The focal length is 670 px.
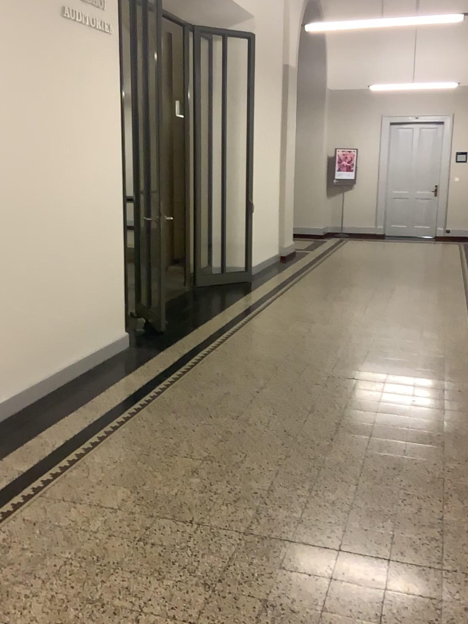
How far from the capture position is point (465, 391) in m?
4.59

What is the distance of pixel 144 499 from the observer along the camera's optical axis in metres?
3.20

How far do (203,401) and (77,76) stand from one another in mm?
2359

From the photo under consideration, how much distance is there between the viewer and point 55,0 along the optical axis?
4.18m

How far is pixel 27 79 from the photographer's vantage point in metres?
4.01

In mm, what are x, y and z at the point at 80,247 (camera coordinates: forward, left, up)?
(4795, 1098, 467)

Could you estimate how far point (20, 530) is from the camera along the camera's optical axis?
9.52ft

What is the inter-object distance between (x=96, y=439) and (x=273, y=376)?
1.55 meters

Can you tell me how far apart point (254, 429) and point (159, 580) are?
1.52 metres

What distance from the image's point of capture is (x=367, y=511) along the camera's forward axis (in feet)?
10.1

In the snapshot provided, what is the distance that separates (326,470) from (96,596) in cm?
141

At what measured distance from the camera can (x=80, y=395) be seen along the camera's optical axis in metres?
4.51

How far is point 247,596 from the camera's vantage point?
8.20 feet

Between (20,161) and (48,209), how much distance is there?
1.36 ft

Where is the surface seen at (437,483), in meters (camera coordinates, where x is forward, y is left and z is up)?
(3.36, -0.99, -0.84)

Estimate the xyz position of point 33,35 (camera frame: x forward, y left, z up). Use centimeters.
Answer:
(401, 123, 169)

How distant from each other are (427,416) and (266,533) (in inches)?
65.8

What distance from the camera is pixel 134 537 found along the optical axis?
2874mm
